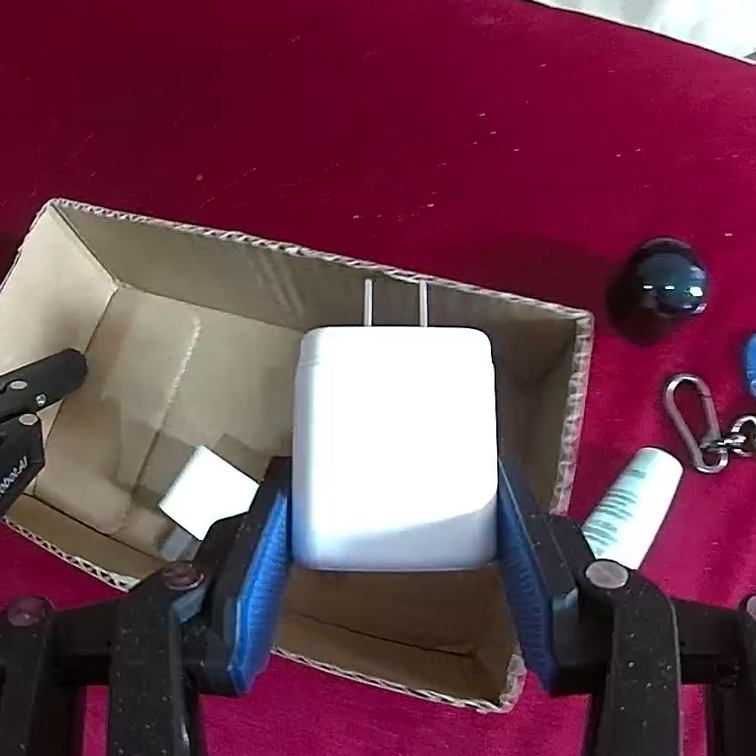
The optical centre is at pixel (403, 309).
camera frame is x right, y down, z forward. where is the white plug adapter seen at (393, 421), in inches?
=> (0.0, 0.7, 4.1)
